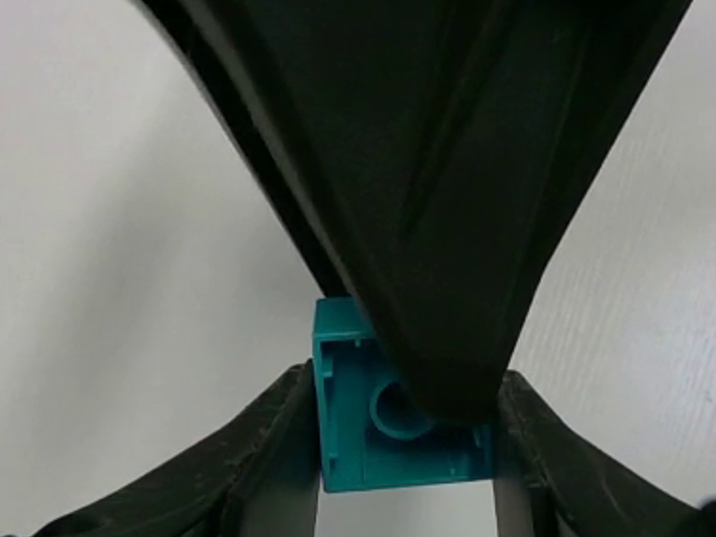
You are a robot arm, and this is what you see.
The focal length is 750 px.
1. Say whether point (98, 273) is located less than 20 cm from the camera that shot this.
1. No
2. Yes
1
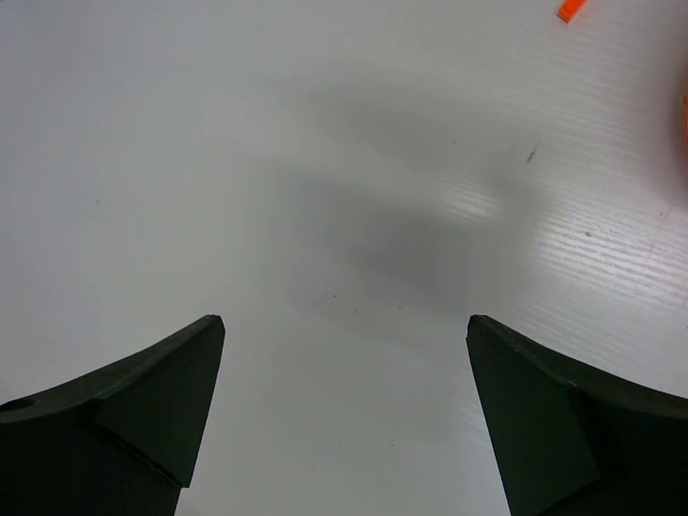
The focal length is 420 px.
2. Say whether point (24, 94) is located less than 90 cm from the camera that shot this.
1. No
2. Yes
2
